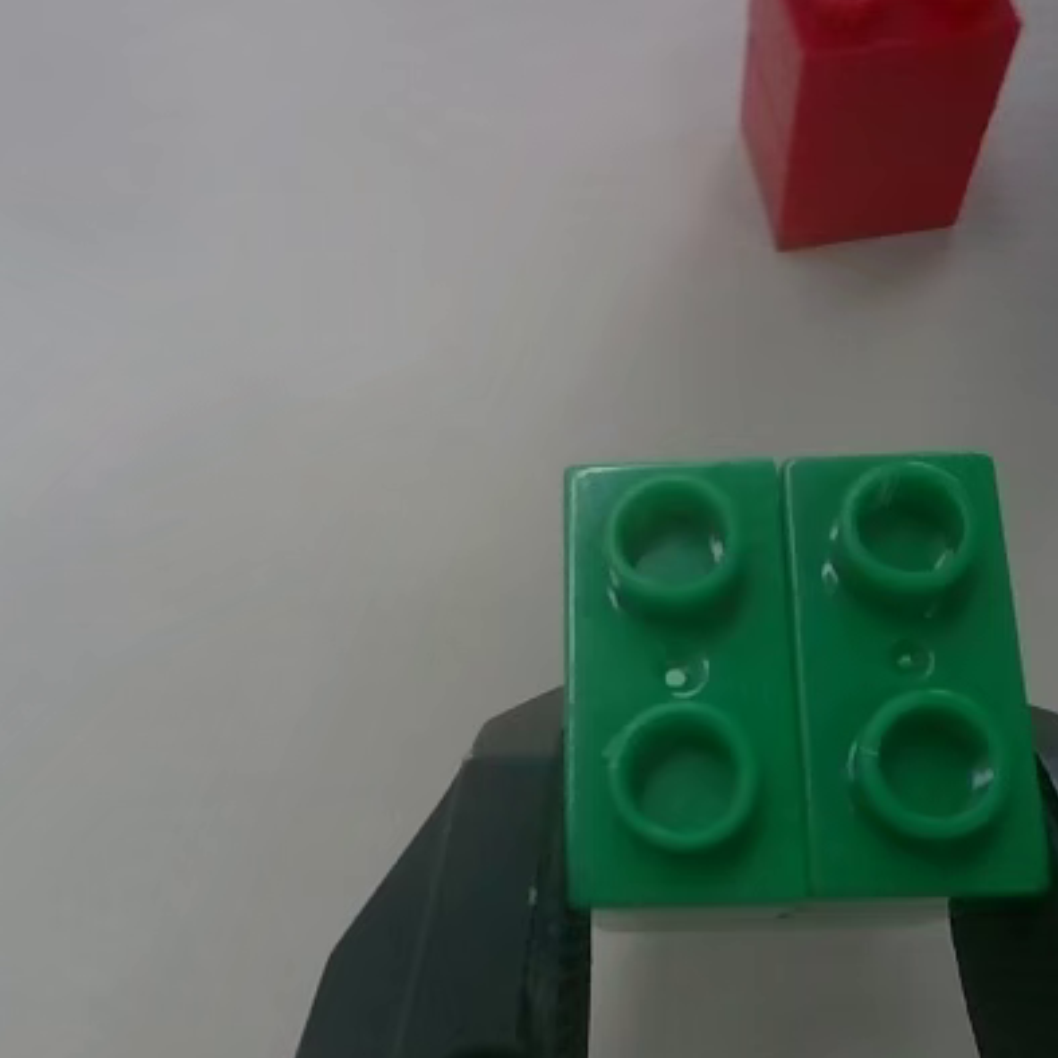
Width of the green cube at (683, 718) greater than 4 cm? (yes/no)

no

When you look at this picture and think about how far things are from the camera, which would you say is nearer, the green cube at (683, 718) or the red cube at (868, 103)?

the green cube

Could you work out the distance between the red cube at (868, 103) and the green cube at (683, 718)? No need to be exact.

11 cm

